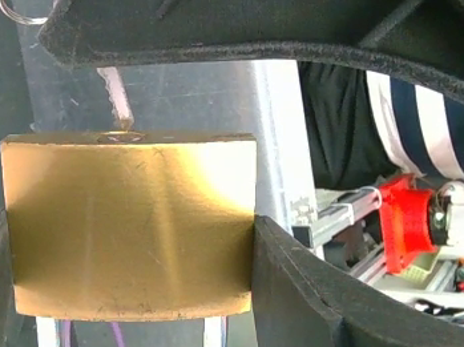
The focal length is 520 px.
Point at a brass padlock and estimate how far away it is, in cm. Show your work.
Location: (130, 224)
Edges: (9, 226), (251, 226)
Size in the image = 251 − 9 = 242 px
Actual size ≈ 6.3 cm
Depth = focal length × actual size / size in the image = 520 × 6.3 / 242 = 13.5 cm
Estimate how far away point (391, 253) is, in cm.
91.4
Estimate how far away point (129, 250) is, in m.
0.133
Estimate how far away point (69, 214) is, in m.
0.133
